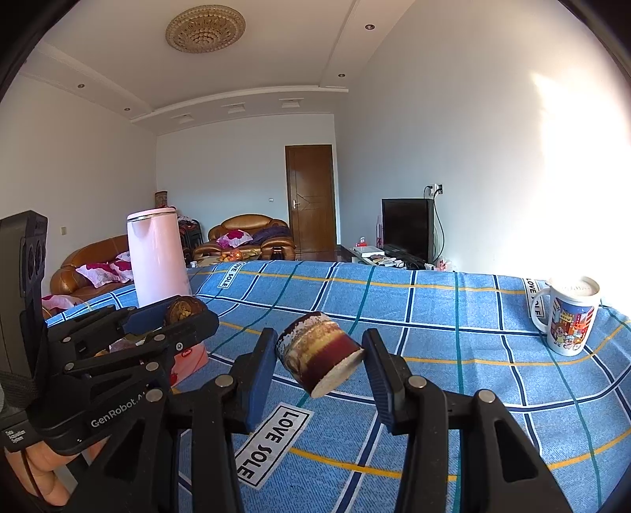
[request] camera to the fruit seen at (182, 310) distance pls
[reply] 15.3 cm
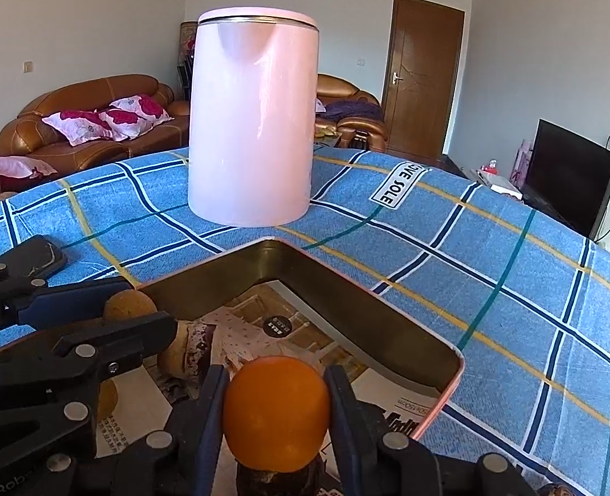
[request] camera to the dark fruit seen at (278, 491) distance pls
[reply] 10.4 cm
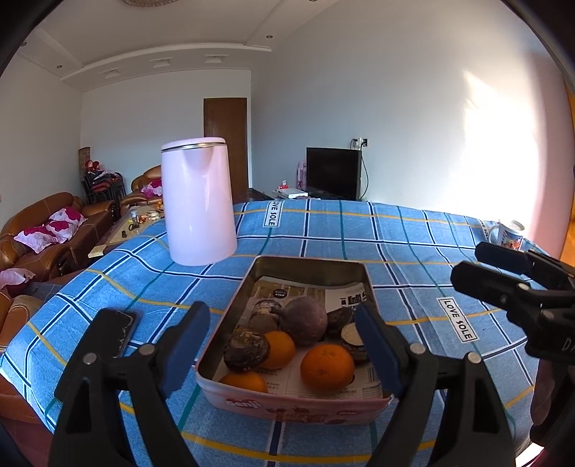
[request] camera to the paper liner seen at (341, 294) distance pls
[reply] 28.7 cm
